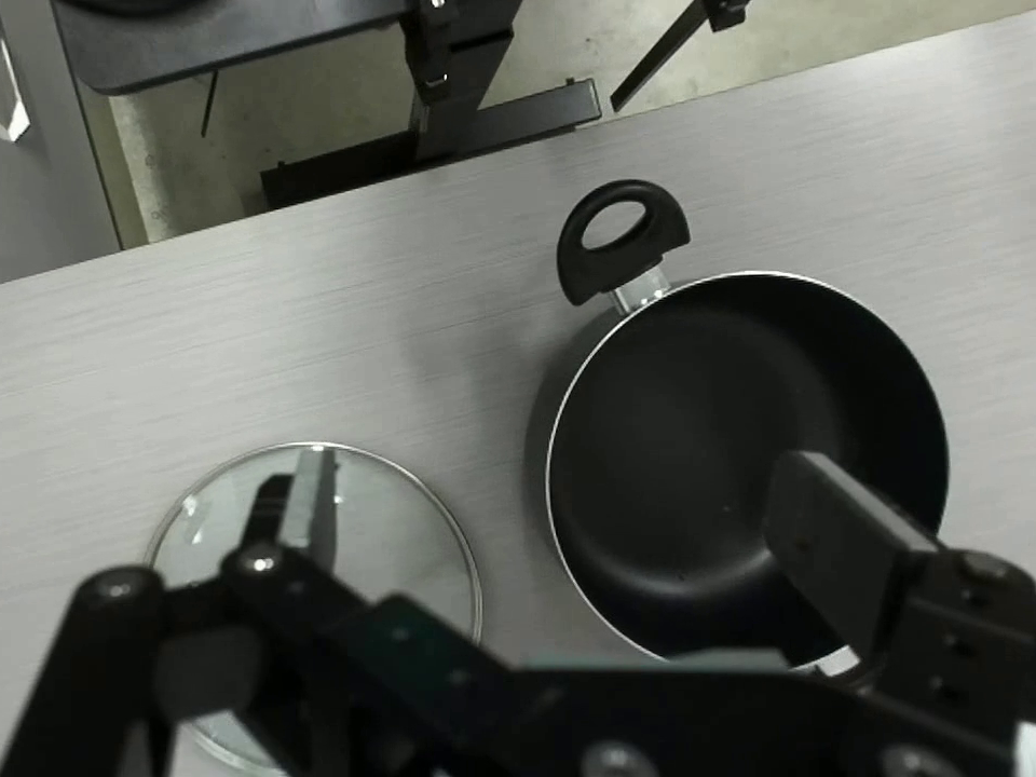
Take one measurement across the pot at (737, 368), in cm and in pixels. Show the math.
Actual span: about 24.2 cm
Edges: (608, 623), (807, 278)
Apparent span = sqrt((807 - 608)^2 + (623 - 278)^2) = 398 px
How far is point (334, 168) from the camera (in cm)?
134.7
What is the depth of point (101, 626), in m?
0.10
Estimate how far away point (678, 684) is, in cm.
9.4
